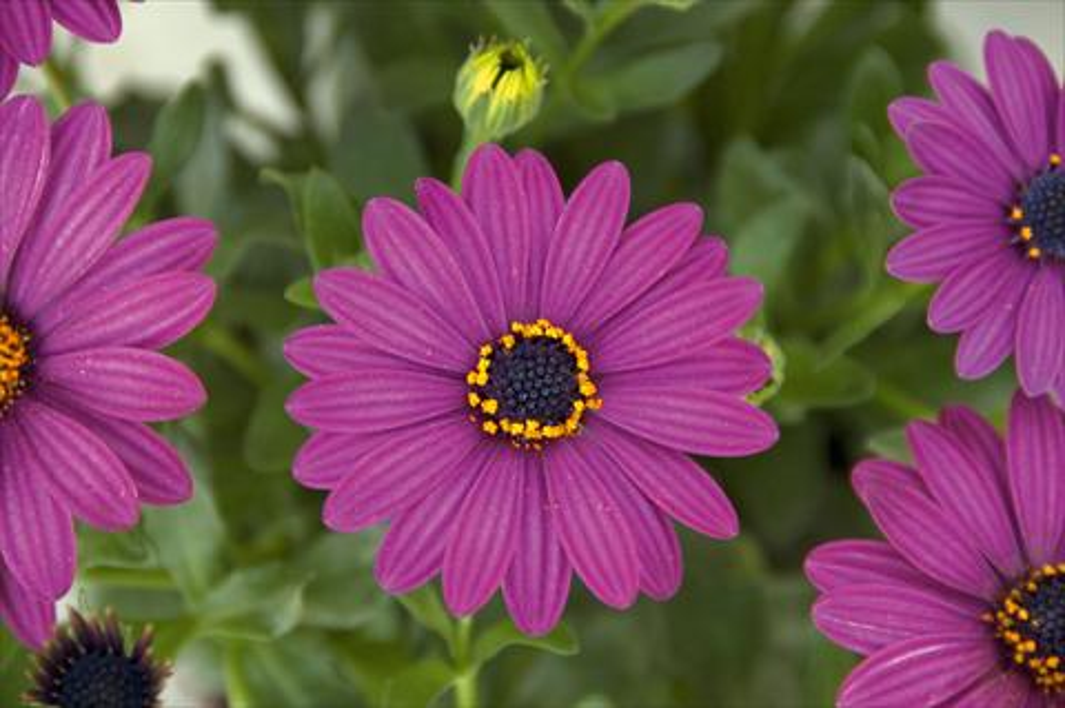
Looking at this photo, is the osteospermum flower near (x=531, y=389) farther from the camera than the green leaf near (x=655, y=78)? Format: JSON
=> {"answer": false}
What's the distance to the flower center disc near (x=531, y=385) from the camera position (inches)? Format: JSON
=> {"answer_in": 11.1}
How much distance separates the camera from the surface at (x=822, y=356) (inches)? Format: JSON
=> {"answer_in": 12.8}
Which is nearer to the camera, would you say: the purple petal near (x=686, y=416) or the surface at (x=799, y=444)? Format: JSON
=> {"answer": "purple petal near (x=686, y=416)"}
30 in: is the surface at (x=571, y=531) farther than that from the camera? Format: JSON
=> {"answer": false}
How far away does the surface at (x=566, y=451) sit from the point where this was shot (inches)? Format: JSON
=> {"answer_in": 11.1}
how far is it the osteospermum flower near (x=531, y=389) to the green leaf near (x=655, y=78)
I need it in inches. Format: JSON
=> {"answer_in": 2.5}
